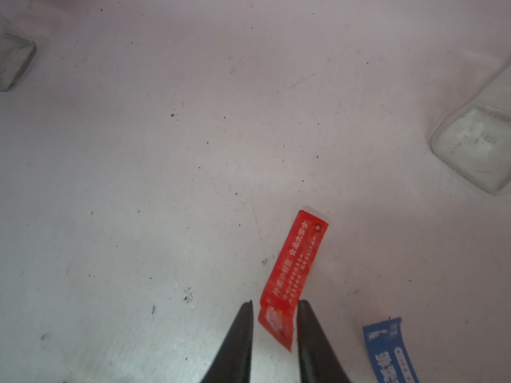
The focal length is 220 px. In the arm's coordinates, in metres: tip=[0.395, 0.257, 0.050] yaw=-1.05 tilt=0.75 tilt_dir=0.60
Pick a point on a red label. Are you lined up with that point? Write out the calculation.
Red label: at (293, 265)
Going straight down, the gripper lands at: (282, 298)
Gap right in the image ≈ 0.007 m
Gap up in the image ≈ 0.019 m
Image right, in the arm's axes = (cos(yaw), sin(yaw)) = (cos(-1.05), sin(-1.05)) = (0.498, -0.867)
Image up, in the arm's axes = (-sin(yaw), cos(yaw)) = (0.867, 0.498)
Move = gap right · image right + gap up · image up = 0.007 · (0.498, -0.867) + 0.019 · (0.867, 0.498) = (0.020, 0.003) m
New position = tip + move = (0.395, 0.257) + (0.020, 0.003) = (0.415, 0.260) m
Length of the move = √(0.020² + 0.003²) = 0.02022 m
Lined up (within 0.02 m)? 0.02022 ≥ 0.02, so no
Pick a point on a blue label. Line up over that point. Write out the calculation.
Blue label: at (388, 351)
Going straight down, the gripper lands at: (282, 298)
Gap right in the image ≈ 0.060 m
Gap up in the image ≈ -0.024 m
Image right, in the arm's axes = (cos(yaw), sin(yaw)) = (cos(-1.05), sin(-1.05)) = (0.498, -0.867)
Image up, in the arm's axes = (-sin(yaw), cos(yaw)) = (0.867, 0.498)
Move = gap right · image right + gap up · image up = 0.060 · (0.498, -0.867) + (-0.024) · (0.867, 0.498) = (0.009, -0.064) m
New position = tip + move = (0.395, 0.257) + (0.009, -0.064) = (0.404, 0.193) m
Length of the move = √(0.009² + (-0.064)²) = 0.065 m
Lined up to begin with (within 0.02 m)? 0.065 ≥ 0.02, so no
